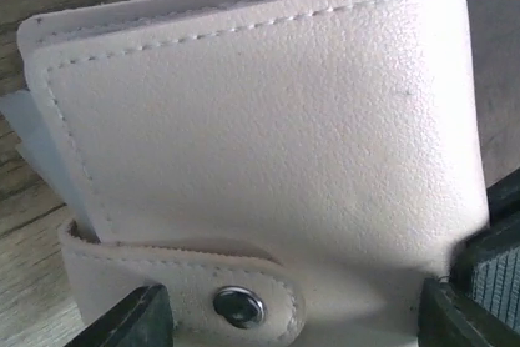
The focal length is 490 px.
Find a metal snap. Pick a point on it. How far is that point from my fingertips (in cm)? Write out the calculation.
Where the fingertips would meet: at (295, 313), depth ≈ 9.5 cm
Metal snap: at (238, 305), depth ≈ 8.8 cm
Ahead = object depth − fingertip depth = 8.8 − 9.5 = -0.7 cm
Right of the fingertips ≈ -1.0 cm
Down from the fingertips ≈ -0.4 cm
Total distance = √(ahead² + right² + down²) = √((-0.7)² + (-1.0)² + (-0.4)²) = 1.3 cm
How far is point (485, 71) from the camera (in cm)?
34.9
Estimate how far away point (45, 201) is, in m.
0.15
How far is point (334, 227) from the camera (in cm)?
8.7
